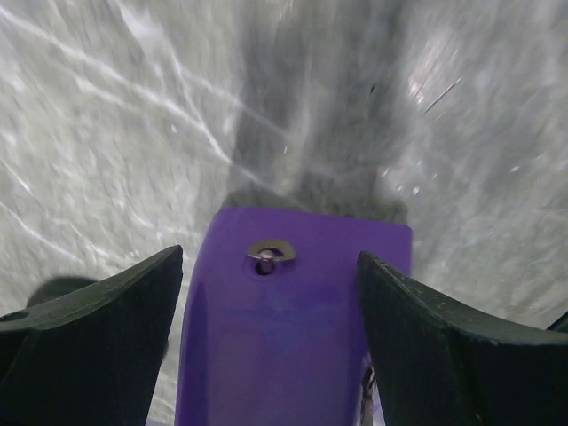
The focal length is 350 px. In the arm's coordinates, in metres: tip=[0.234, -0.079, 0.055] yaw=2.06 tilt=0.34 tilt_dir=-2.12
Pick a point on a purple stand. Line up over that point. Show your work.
Purple stand: at (293, 337)
Where the gripper would land: (278, 229)
Error right in the picture ~ 0.015 m
Error up in the picture ~ -0.024 m
Picture right, in the arm's axes = (cos(yaw), sin(yaw)) = (cos(2.06), sin(2.06)) = (-0.470, 0.883)
Picture up, in the arm's axes = (-sin(yaw), cos(yaw)) = (-0.883, -0.470)
Move = error right * picture right + error up * picture up = 0.015 * (-0.470, 0.883) + (-0.024) * (-0.883, -0.470) = (0.014, 0.025) m
New position = tip + move = (0.234, -0.079) + (0.014, 0.025) = (0.248, -0.054) m
Length of the move = sqrt(0.014**2 + 0.025**2) = 0.029 m
Lined up to begin with (within 0.02 m)? 0.029 >= 0.02, so no
